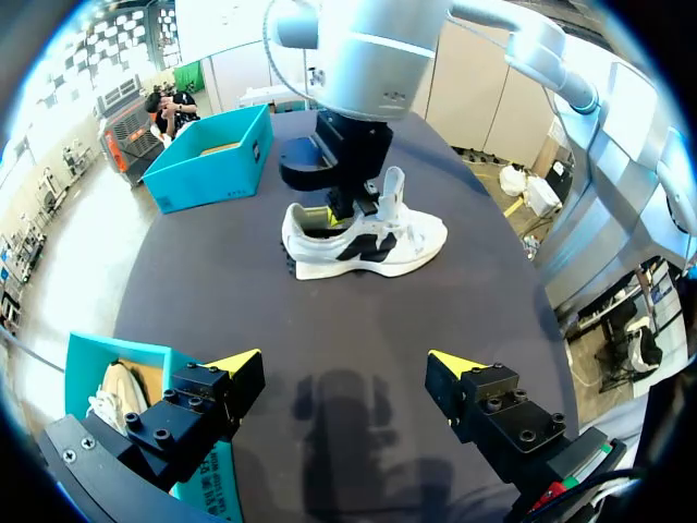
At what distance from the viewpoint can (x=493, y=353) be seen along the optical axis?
311 millimetres

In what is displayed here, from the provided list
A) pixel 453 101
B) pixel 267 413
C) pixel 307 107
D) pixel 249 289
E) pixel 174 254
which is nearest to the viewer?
pixel 267 413

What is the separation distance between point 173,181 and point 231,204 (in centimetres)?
17.3

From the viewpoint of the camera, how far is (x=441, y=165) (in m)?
0.620

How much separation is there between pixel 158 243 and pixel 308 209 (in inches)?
16.57

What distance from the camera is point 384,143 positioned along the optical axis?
21.1 centimetres

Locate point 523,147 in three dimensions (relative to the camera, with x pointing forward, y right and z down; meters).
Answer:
(1.908, 2.155, -1.454)

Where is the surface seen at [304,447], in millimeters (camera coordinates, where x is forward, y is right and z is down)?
(238, -57, 245)

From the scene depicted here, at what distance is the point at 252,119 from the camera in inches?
25.14

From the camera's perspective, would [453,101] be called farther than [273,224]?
Yes

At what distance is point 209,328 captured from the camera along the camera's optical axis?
330 millimetres

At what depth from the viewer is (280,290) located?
1.233 ft

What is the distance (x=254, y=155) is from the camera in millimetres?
502

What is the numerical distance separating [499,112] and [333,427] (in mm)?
2870

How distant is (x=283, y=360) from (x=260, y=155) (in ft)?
1.761

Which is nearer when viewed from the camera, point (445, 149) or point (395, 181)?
point (395, 181)

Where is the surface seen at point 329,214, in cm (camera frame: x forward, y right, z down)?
(35.8, -2.7, -8.3)

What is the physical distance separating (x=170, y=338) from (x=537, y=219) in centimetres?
270.0

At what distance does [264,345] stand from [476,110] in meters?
2.668

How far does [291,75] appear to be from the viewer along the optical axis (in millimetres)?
1553

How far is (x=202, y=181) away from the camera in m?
0.445

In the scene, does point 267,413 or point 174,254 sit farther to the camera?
point 174,254

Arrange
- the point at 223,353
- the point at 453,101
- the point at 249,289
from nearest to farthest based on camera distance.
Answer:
the point at 223,353
the point at 249,289
the point at 453,101
